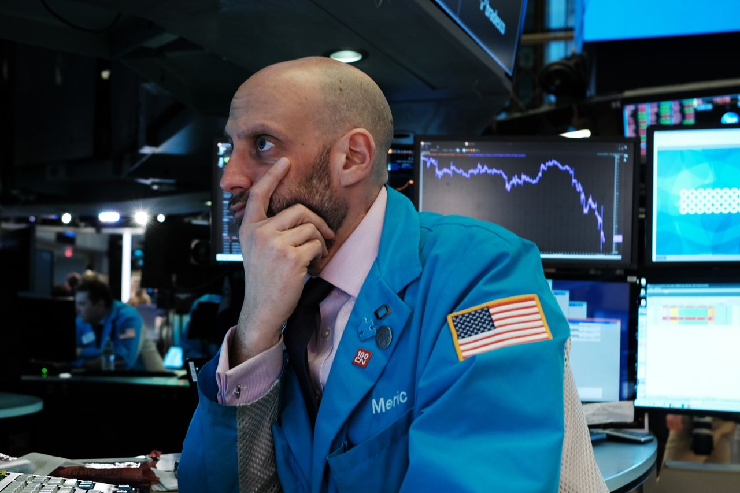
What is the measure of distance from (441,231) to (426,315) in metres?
0.17

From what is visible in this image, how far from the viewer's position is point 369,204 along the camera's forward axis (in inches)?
47.9

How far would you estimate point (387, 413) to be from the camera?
1050mm

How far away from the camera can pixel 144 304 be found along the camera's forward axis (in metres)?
4.35

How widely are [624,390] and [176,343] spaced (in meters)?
3.07

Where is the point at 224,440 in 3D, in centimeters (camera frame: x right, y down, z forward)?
(-23, 30, 113)

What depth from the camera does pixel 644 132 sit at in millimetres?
4254

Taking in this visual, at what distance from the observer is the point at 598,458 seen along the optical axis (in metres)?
1.71

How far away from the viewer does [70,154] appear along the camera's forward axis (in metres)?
5.06

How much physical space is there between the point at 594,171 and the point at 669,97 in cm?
233

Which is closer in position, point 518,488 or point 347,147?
point 518,488

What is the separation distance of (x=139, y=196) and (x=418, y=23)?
3.18m

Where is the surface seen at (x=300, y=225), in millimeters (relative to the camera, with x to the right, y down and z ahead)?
(-109, -33, 1130)

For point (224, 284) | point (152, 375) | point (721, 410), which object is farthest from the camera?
point (152, 375)

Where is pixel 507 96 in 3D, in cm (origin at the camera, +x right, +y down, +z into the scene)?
(62, -68, 329)

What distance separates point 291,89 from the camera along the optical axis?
113 cm

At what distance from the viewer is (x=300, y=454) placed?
1137 millimetres

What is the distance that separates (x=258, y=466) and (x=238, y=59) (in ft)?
6.36

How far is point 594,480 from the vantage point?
1.06 m

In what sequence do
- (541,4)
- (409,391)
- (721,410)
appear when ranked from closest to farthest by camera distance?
(409,391) < (721,410) < (541,4)

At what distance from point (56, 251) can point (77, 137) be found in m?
0.84

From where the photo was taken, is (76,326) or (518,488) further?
(76,326)
